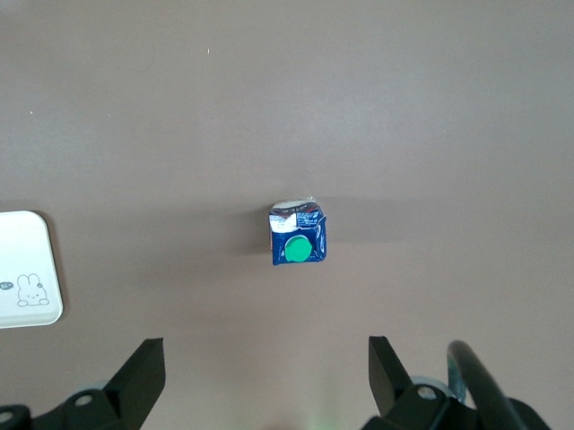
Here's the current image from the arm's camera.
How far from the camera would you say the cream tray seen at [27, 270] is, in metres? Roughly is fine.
That's 0.63 m.

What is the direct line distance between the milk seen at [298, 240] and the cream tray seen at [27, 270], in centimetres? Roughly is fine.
About 54 cm.

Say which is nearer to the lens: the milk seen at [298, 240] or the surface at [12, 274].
The milk seen at [298, 240] sits closer.

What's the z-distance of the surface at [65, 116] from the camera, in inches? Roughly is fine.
I'd estimate 23 in.

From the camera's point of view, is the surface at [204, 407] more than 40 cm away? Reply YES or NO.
YES

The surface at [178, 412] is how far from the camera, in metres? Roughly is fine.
Somewhere near 0.70 m.

